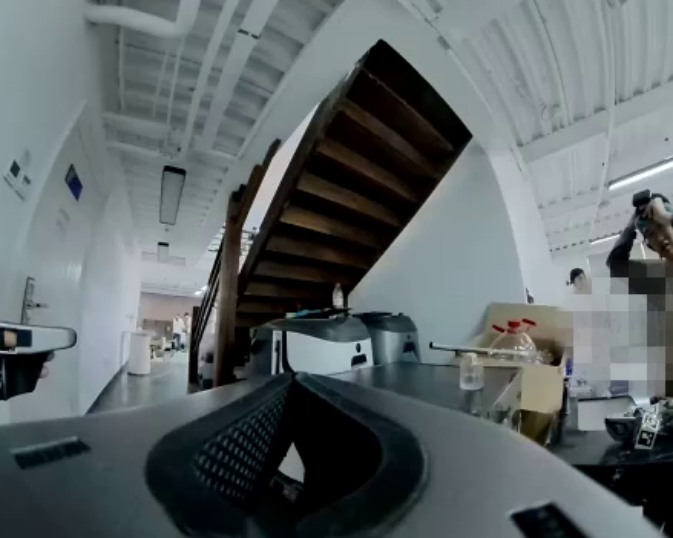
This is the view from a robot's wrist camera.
Taking the point at (227, 97) as the reference, how far behind it is the point at (288, 269) in depth?
Answer:
The depth of the point at (288, 269) minus the depth of the point at (227, 97) comes out to 3.2 feet.
Determine whether the point at (315, 249) or the point at (356, 262) is closer to the camera.
Answer:
Of the point at (315, 249) and the point at (356, 262), the shallower in depth is the point at (315, 249).
Let me know the depth of the point at (391, 120).
Answer:
From the lens, the point at (391, 120) is about 4.8 feet away.
please estimate depth for the point at (132, 88)
Answer:
From where the picture was taken, the point at (132, 88) is about 3.2 feet away.
If you stretched a string from the point at (132, 88) straight to the point at (227, 97), how long would it be?
Answer:
The point at (132, 88) and the point at (227, 97) are 2.6 feet apart.
Please report the distance between the lens and the point at (226, 131).
Answer:
The point at (226, 131) appears at a camera distance of 5.3 feet.
